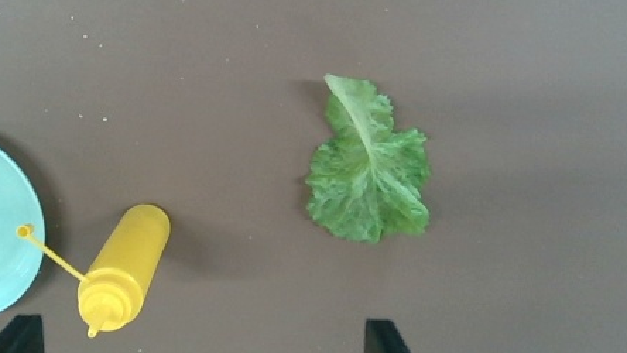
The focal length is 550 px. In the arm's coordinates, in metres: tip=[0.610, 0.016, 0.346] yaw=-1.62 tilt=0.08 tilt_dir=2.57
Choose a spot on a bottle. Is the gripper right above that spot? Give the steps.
Bottle: pixel (115, 285)
Where the gripper would land: (244, 127)
Offset right in the picture ≈ -0.088 m
Offset up in the picture ≈ -0.086 m
Picture right, in the arm's axes = (cos(yaw), sin(yaw)) = (cos(-1.62), sin(-1.62)) = (-0.049, -0.999)
Picture up, in the arm's axes = (-sin(yaw), cos(yaw)) = (0.999, -0.049)
Move = offset right × picture right + offset up × picture up = -0.088 × (-0.049, -0.999) + (-0.086) × (0.999, -0.049) = (-0.082, 0.092) m
Goal = tip + move = (0.610, 0.016) + (-0.082, 0.092) = (0.528, 0.108) m
Length of the move = √((-0.082)² + 0.092²) = 0.123 m
Lined up (within 0.02 m)? 0.123 ≥ 0.02, so no
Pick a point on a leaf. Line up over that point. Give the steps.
Leaf: pixel (365, 180)
Where the gripper would land: (244, 127)
Offset right in the picture ≈ 0.108 m
Offset up in the picture ≈ -0.047 m
Picture right, in the arm's axes = (cos(yaw), sin(yaw)) = (cos(-1.62), sin(-1.62)) = (-0.049, -0.999)
Picture up, in the arm's axes = (-sin(yaw), cos(yaw)) = (0.999, -0.049)
Move = offset right × picture right + offset up × picture up = 0.108 × (-0.049, -0.999) + (-0.047) × (0.999, -0.049) = (-0.052, -0.106) m
Goal = tip + move = (0.610, 0.016) + (-0.052, -0.106) = (0.558, -0.090) m
Length of the move = √((-0.052)² + (-0.106)²) = 0.118 m
Lined up before the move (within 0.02 m)? 0.118 ≥ 0.02, so no
